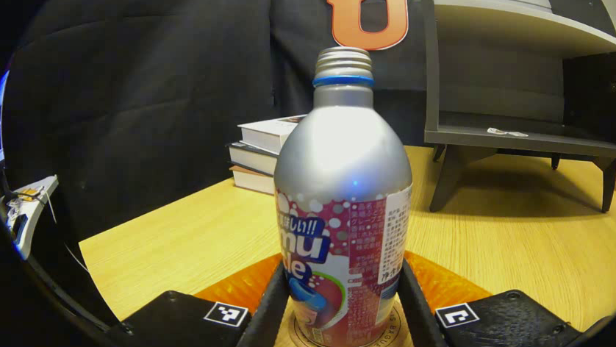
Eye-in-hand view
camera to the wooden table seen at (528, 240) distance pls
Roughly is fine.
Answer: Approx. 19 centimeters
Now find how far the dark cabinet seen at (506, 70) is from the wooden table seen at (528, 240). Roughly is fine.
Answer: Approx. 40 centimeters
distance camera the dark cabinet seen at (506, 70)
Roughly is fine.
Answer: Approx. 31 centimeters
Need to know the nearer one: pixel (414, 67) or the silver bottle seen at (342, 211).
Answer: The silver bottle seen at (342, 211)
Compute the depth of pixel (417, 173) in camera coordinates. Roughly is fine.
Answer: Approx. 45 centimeters
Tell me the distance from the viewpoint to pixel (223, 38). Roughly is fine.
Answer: Approx. 65 centimeters
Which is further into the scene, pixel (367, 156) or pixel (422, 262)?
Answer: Pixel (422, 262)
